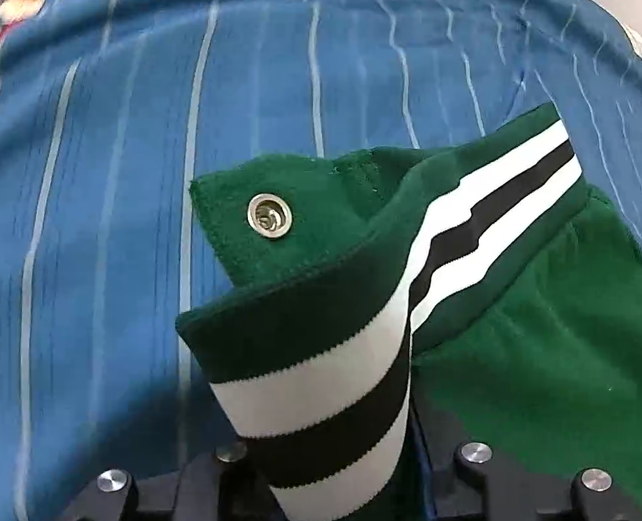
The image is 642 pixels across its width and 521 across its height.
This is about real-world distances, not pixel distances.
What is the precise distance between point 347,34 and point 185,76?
0.377 feet

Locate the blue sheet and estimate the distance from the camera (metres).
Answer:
(87,217), 0.137 metres

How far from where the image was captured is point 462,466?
0.231 ft

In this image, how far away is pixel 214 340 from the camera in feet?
0.194

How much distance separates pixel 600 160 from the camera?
0.295 metres

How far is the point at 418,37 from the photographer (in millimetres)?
259

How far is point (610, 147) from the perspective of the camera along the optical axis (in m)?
0.312

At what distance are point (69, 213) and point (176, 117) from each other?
65 millimetres

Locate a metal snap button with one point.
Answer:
(269, 221)

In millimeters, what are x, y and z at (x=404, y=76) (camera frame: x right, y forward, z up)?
(52, 237, 120)

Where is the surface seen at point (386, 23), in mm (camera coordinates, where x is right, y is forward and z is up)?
(44, 250, 171)

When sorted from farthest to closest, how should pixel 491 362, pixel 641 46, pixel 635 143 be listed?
pixel 641 46
pixel 635 143
pixel 491 362

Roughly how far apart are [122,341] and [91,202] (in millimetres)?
56

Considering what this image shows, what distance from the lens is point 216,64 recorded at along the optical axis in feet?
0.600

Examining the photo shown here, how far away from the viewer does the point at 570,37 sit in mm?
358

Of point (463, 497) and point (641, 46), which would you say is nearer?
point (463, 497)

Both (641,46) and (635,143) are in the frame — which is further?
(641,46)

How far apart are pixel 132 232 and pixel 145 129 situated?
50mm

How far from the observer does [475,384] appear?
139mm
